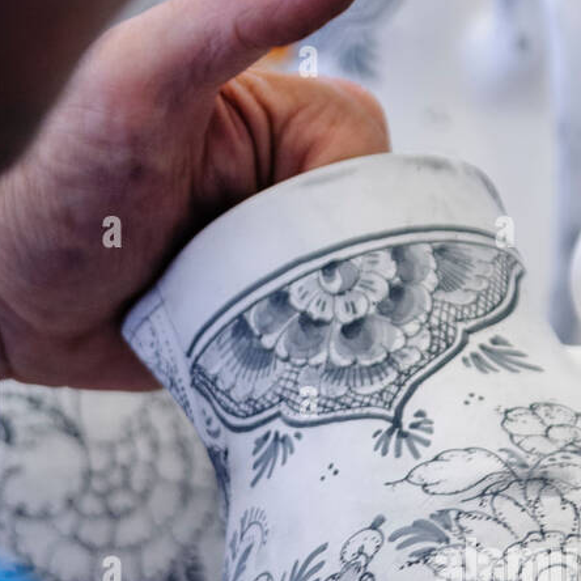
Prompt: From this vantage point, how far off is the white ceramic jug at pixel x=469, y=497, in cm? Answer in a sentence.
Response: The range from the camera to the white ceramic jug at pixel x=469, y=497 is 77.6 cm.

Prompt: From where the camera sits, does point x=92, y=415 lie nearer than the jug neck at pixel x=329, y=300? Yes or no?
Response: No.

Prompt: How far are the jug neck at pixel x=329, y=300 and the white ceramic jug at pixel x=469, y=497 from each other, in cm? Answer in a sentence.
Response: Measured point to point, the jug neck at pixel x=329, y=300 and the white ceramic jug at pixel x=469, y=497 are 6.6 cm apart.

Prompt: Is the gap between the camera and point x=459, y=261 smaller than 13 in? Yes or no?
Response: No.

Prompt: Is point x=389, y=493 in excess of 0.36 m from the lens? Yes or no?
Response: Yes.

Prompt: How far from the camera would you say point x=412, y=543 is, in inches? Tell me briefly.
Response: Point x=412, y=543 is at a depth of 30.4 in.

